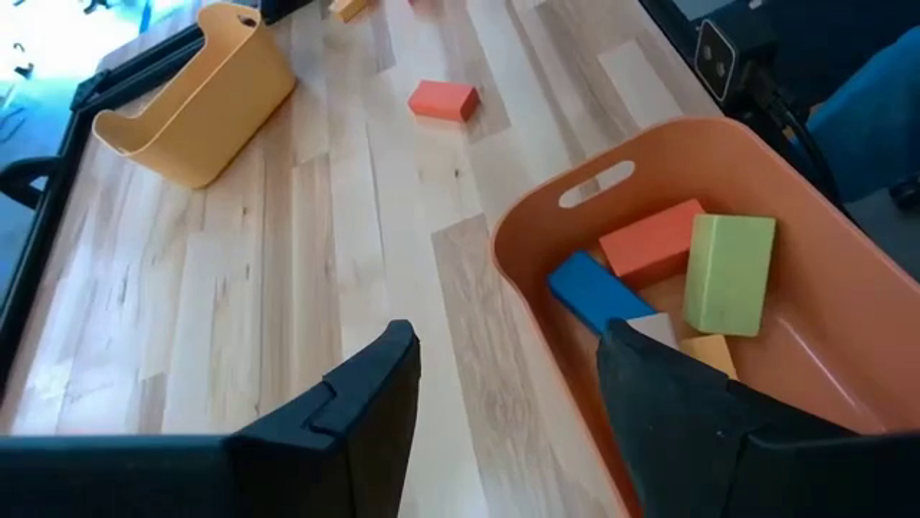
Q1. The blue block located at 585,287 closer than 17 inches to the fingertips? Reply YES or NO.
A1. YES

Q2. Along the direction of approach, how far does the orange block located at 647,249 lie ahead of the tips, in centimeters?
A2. 16.0 centimeters

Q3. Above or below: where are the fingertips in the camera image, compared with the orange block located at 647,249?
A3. below

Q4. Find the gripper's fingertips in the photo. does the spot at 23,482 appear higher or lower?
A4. lower

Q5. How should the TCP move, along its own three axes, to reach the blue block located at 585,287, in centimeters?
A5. right: 6.0 centimeters / down: 5.1 centimeters / forward: 15.6 centimeters

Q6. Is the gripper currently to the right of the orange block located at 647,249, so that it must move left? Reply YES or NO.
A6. NO

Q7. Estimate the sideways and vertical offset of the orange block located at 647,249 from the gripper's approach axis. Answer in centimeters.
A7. right: 9.6 centimeters / down: 2.9 centimeters

